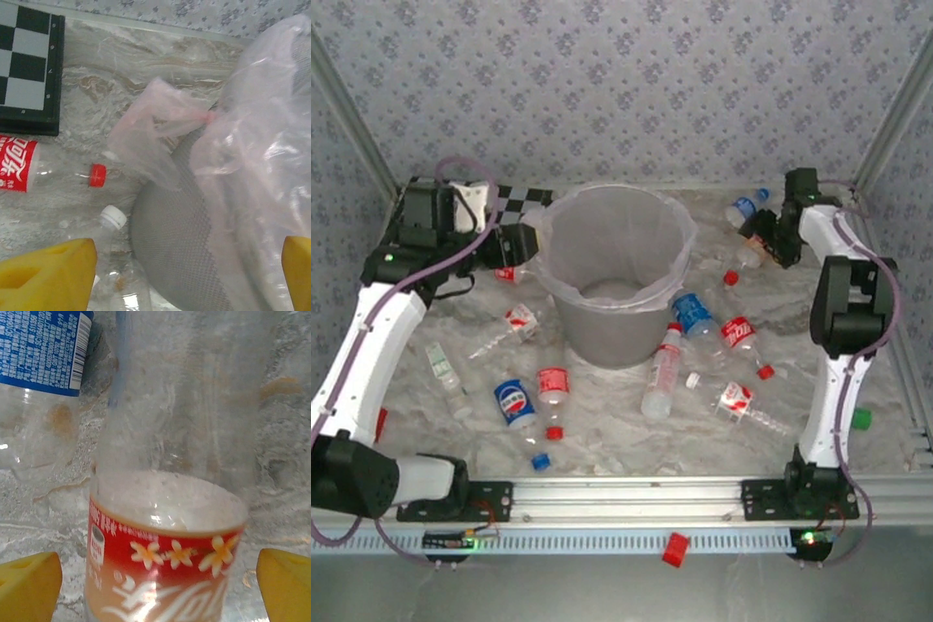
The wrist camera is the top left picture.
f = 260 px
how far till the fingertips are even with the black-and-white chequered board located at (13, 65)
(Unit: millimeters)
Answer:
The black-and-white chequered board located at (13, 65) is 268 mm ahead.
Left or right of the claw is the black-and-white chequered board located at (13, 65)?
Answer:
Looks like left.
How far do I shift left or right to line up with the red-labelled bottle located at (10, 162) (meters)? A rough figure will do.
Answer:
Around 0.19 m to the left.
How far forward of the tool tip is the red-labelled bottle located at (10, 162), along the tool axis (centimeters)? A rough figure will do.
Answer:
About 17 cm, forward only.
